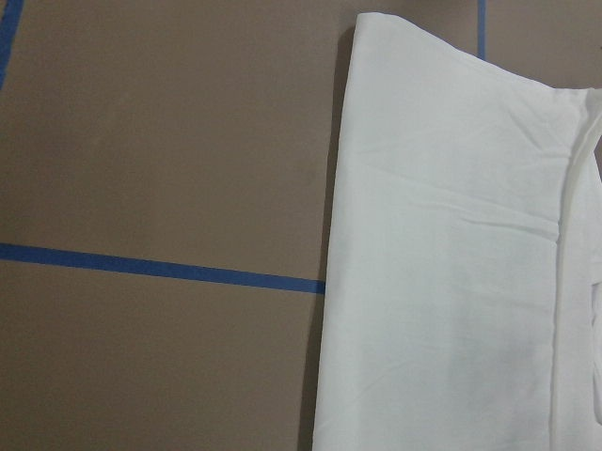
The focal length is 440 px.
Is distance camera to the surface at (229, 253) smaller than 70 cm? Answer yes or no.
Yes.
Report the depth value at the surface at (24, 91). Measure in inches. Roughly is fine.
About 11 in.
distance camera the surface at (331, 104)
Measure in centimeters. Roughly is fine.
About 37 cm.
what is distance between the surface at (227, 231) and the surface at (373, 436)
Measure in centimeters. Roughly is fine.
About 19 cm.
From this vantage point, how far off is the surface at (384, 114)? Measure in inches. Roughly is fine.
About 15 in.
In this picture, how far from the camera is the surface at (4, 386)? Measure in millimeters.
About 252 mm.
